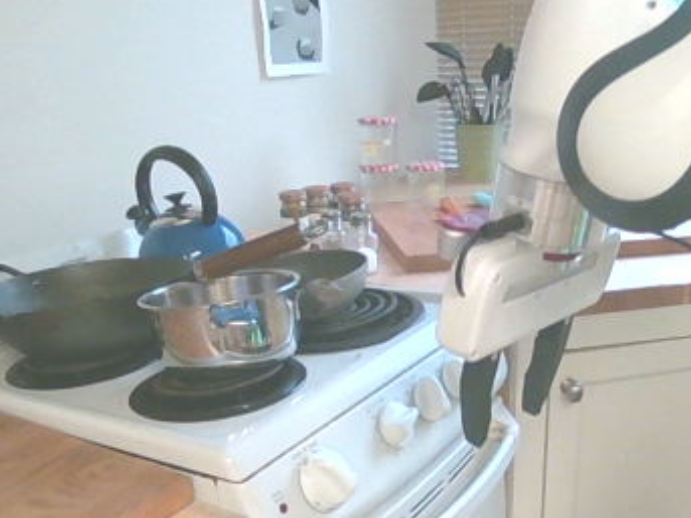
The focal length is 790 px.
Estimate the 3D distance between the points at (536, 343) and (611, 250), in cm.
9.8
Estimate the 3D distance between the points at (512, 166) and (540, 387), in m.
0.21
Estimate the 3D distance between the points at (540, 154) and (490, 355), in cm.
14.8
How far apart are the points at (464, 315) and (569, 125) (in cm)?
15.1
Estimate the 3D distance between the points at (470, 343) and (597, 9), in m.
0.23
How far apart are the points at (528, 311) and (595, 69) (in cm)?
20.2
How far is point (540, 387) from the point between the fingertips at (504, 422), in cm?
4.7
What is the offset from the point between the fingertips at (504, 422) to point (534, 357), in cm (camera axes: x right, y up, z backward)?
2.8, 5.5, -1.0
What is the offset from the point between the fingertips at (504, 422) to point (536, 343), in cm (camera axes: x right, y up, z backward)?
2.8, 6.7, -0.4
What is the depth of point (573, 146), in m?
0.45
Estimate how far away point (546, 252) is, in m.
0.58
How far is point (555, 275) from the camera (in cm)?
61.0
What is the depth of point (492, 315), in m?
0.56
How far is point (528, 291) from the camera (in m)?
0.58
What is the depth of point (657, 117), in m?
0.41
